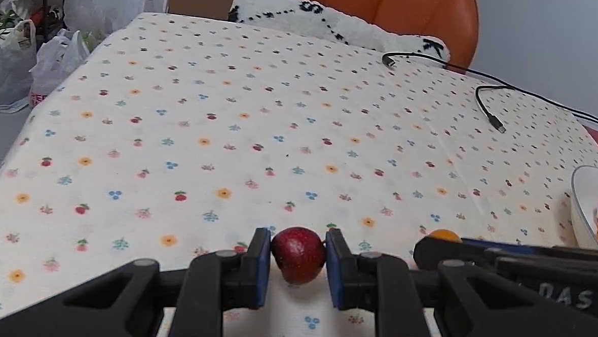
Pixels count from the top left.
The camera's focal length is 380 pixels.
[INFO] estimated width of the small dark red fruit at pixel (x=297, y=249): 2.0 cm
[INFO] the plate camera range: 30.0 cm
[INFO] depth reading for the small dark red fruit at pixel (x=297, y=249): 14.4 cm
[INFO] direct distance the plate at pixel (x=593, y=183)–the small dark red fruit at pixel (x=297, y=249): 33.9 cm
